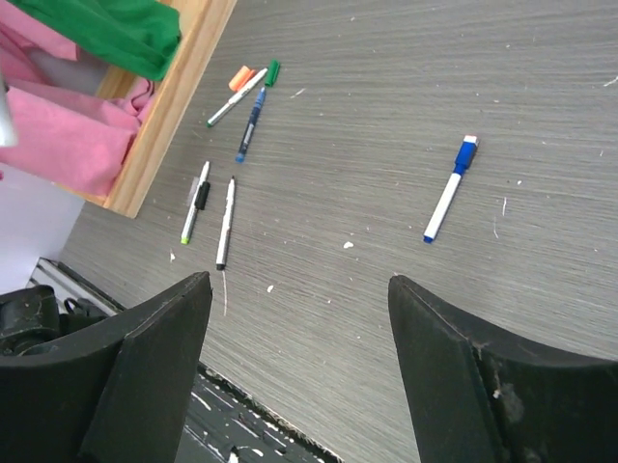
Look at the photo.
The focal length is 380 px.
closer: pixel (338, 93) or pixel (513, 369): pixel (513, 369)
larger camera distance pixel (534, 213) or pixel (421, 446): pixel (534, 213)
depth reading for pixel (352, 64): 48.2 cm
camera depth of pixel (238, 84): 57.0 cm
distance from camera to pixel (113, 166): 58.1 cm
